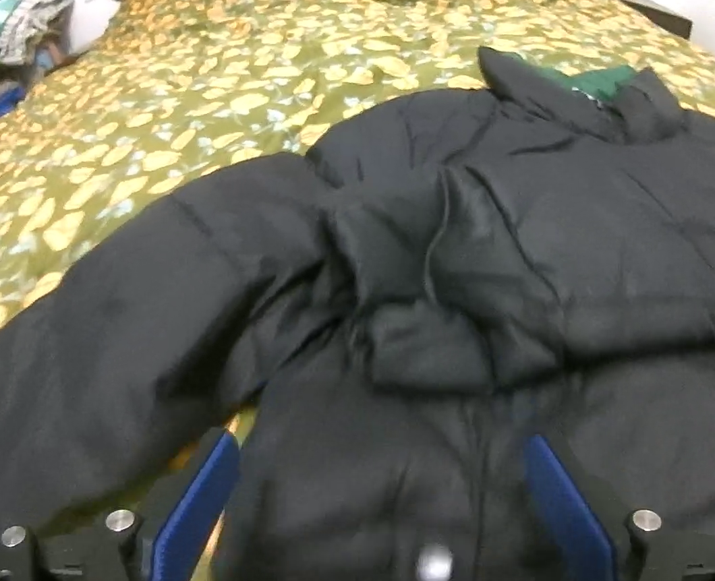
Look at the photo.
* **bed pixel:** (x=249, y=79)
* **the spot at pixel (x=664, y=304) distance from viewpoint:** 14.7 cm
* **black puffer jacket (x, y):** (x=587, y=254)
